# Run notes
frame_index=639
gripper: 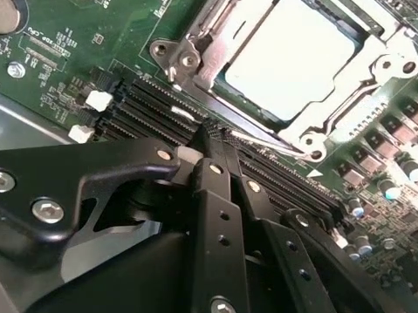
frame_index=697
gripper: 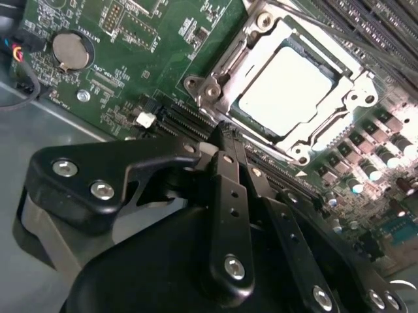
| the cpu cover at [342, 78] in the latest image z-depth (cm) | 14.5 |
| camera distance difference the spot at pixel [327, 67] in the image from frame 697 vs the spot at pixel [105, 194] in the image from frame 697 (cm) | 7.7 |
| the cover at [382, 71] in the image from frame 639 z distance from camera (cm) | 15.1 |
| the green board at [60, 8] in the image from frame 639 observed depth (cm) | 14.4 |
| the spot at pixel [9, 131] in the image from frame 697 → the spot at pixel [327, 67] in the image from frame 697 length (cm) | 18.2 |
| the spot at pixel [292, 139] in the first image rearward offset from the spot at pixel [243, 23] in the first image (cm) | 2.9 |
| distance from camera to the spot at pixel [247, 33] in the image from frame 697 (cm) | 13.6 |
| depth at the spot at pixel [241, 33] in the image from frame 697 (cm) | 13.6 |
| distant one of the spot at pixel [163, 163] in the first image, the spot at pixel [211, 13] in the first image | spot at pixel [211, 13] in the first image |
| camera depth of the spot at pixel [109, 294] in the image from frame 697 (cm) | 5.2 |
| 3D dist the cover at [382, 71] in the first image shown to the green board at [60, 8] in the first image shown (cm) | 13.9 |
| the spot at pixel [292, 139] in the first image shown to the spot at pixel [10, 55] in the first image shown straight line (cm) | 13.8 |
